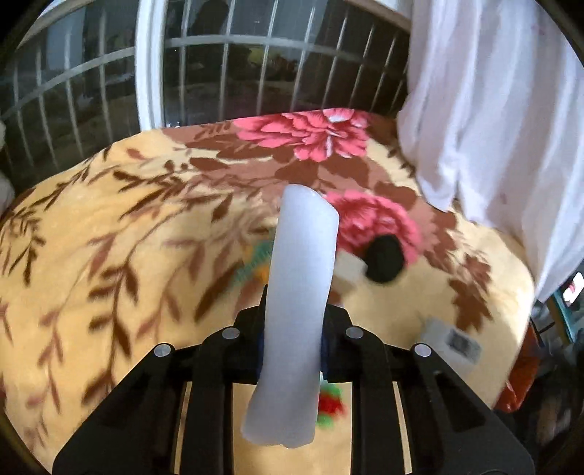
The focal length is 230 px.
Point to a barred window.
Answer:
(256, 66)

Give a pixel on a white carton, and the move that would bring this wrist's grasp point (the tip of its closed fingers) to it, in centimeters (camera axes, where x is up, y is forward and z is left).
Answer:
(453, 340), offset (-6.7, 3.4, -15.8)

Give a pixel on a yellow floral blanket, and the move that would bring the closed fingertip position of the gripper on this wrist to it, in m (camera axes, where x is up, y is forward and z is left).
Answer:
[110,238], offset (0.034, 0.095, 0.244)

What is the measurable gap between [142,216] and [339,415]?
33.1 centimetres

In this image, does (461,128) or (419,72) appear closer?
(419,72)

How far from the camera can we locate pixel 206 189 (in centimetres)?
31.9

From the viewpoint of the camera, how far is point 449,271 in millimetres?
304

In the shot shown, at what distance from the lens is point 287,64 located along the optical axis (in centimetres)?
49.1

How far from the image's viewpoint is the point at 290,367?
0.233 ft

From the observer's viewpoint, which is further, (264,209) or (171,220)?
(264,209)

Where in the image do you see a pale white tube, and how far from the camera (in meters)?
(299, 311), 0.081 meters

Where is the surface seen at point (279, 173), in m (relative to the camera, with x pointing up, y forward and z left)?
(0.110, 0.379, 0.025)

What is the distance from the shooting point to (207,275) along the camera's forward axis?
0.759 feet

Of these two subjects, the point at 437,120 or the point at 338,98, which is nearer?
the point at 437,120

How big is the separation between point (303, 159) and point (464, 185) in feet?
1.359

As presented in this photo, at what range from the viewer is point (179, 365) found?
63 millimetres

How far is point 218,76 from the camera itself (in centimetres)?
44.9

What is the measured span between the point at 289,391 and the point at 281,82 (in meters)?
0.681

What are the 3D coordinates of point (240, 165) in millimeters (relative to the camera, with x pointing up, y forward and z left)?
(125, 372, 93)

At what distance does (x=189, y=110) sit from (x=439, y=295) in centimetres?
68.1

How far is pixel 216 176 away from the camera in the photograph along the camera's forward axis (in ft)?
1.123
